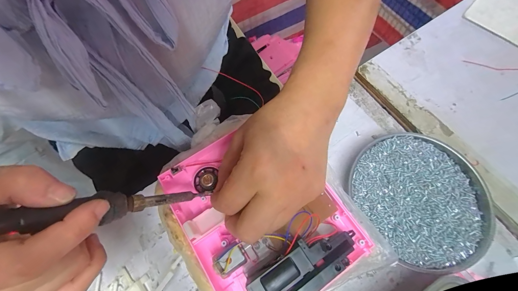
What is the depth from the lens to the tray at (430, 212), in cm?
24.0
